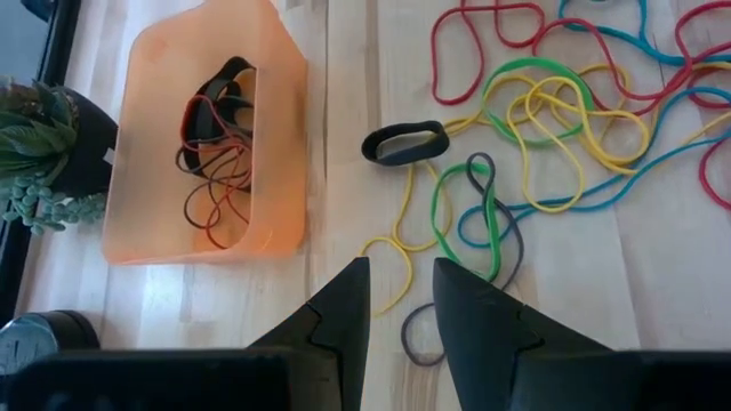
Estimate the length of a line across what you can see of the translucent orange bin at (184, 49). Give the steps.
Physical size ~ 13.5 cm
Opposite edges: (119, 131), (304, 131)
Size in pixels = 304 - 119 = 185 px
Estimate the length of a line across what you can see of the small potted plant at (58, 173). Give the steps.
Physical size ~ 12.9 cm
Opposite edges: (58, 87), (58, 230)
Size in pixels = 230 - 87 = 143 px
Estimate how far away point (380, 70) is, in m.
0.273
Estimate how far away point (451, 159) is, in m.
0.238
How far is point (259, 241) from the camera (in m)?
0.214
